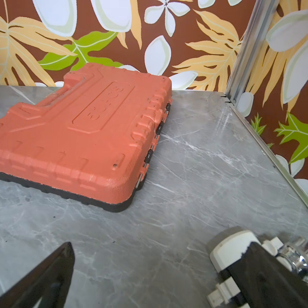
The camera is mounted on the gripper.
Operator: Please state the horizontal and vertical adjustment that aligns the gripper's axis with the orange tool case at (78, 139). Answer in millimetres. Return JSON. Positive means left and down.
Robot: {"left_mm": 94, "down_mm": -12}
Operator: distance left right from fingers to the socket rail at (300, 255) (millimetres)? Return JSON. Count left as positive.
Robot: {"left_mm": -136}
Operator: Along the gripper frame's vertical axis, how far is the socket rail at (300, 255) from where the gripper points (millimetres)? Return JSON. Count down as positive.
Robot: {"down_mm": 69}
